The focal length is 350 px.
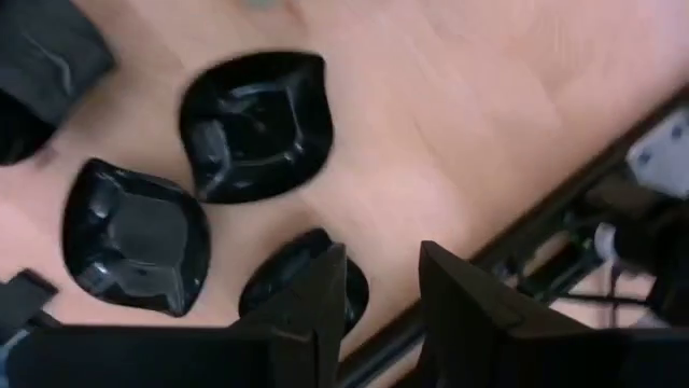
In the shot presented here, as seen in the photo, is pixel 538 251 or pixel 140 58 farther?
pixel 538 251

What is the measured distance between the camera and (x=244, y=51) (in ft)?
0.678

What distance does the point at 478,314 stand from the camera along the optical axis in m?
0.066

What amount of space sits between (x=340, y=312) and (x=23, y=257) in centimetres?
23.9

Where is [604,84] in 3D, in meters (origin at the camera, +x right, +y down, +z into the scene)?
(0.190, -0.081, 0.255)

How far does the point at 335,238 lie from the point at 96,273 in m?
0.144

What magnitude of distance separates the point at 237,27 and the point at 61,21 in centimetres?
8.3

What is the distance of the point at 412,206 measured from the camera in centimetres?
25.2

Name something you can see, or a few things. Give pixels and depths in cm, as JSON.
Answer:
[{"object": "plates", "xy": [254, 124], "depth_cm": 18.9}]

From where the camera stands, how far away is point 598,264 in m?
0.279

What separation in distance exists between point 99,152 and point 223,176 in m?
0.081

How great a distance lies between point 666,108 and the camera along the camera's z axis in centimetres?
26.6

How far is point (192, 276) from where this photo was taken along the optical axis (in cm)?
20.9

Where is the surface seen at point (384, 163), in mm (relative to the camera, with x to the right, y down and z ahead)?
(26, -22, 241)

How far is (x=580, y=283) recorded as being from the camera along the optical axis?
0.947 ft

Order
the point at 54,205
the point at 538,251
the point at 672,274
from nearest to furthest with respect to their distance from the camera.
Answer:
1. the point at 672,274
2. the point at 54,205
3. the point at 538,251

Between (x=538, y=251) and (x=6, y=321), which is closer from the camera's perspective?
(x=6, y=321)

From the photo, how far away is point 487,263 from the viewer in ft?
0.855
